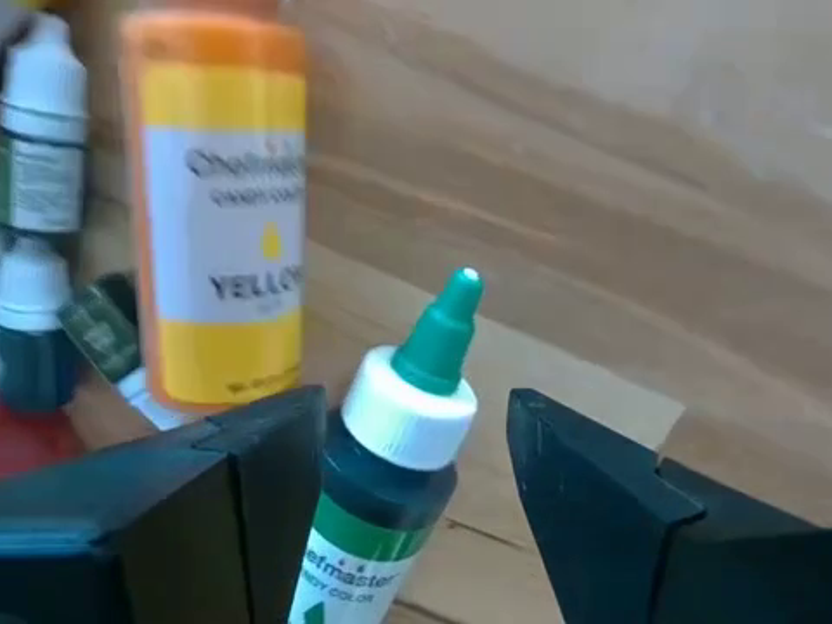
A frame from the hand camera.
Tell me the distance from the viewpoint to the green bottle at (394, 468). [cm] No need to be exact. Around 12cm.
